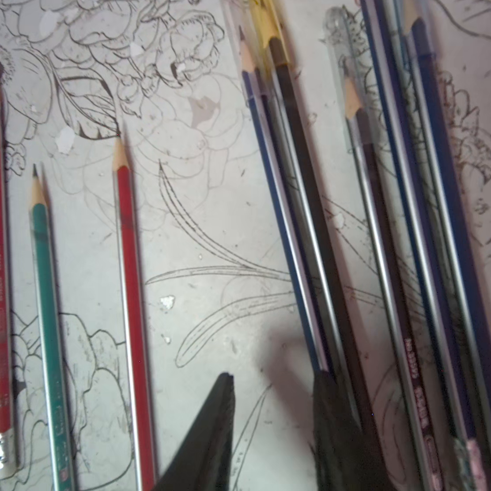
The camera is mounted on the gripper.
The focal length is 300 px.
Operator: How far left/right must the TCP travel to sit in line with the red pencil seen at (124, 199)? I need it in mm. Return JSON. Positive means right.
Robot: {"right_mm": -62}
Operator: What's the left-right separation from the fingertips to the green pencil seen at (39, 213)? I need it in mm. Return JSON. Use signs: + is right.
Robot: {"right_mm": -108}
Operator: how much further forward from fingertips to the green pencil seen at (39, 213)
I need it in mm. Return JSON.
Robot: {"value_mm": 60}
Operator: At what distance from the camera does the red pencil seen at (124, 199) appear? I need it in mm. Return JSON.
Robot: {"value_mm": 125}
